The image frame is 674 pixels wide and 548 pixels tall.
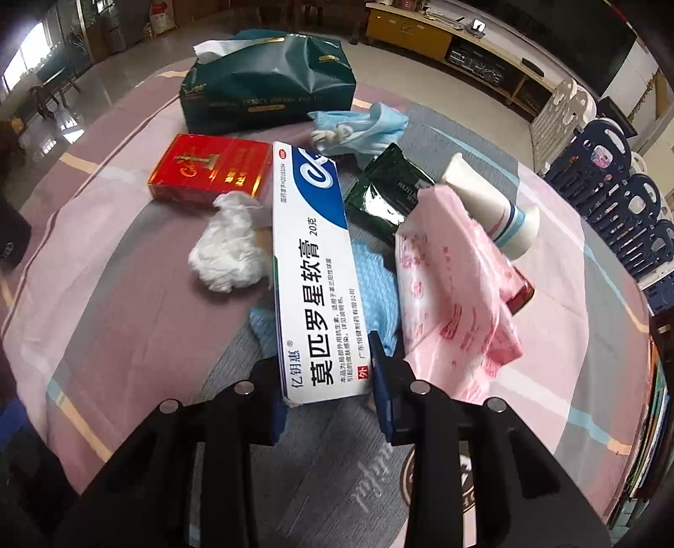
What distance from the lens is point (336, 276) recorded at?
0.111 metres

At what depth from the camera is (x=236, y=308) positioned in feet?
0.498

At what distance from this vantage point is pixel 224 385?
0.133 m

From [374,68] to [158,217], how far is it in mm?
1709

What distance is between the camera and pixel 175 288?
151mm

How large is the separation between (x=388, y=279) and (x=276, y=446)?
0.118m

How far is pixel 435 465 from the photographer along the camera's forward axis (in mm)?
47

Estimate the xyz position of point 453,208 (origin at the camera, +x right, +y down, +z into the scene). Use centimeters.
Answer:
(6.2, -3.3, 12.1)

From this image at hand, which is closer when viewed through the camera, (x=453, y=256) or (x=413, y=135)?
(x=453, y=256)

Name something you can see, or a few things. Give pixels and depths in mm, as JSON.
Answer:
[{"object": "blue mask", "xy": [362, 127], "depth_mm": 175}, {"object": "long white-and-blue ointment box", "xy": [312, 270], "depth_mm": 106}, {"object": "tipped paper cup", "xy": [489, 202], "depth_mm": 144}, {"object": "checked tablecloth", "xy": [139, 321], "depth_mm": 139}, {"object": "dark green sachet", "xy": [388, 194], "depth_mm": 165}, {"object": "pink plastic bag", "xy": [451, 304], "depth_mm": 123}]

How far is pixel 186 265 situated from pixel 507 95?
221.3 centimetres

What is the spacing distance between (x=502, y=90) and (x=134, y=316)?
2271 millimetres

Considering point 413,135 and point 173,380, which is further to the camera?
point 413,135

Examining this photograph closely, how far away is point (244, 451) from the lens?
5.3cm

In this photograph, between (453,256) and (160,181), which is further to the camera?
(160,181)

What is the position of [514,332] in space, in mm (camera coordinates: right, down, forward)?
(102, 33, 118)

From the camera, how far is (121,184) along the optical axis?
0.580 feet

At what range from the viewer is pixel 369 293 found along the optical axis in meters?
0.135
